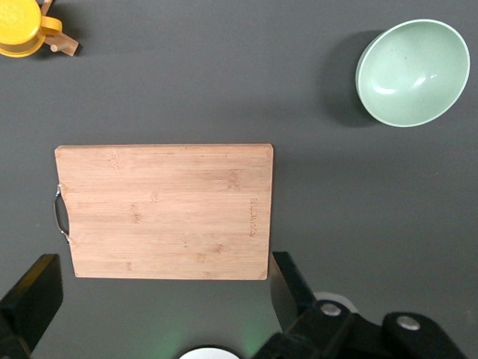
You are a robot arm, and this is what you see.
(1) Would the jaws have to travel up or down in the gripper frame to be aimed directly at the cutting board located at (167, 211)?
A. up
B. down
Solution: B.
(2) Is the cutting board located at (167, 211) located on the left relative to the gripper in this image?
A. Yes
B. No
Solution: A.
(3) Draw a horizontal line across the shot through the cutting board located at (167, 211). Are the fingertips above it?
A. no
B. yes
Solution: A.
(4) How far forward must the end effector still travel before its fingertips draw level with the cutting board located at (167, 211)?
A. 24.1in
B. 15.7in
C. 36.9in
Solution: B.
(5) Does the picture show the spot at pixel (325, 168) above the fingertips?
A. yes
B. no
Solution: A.
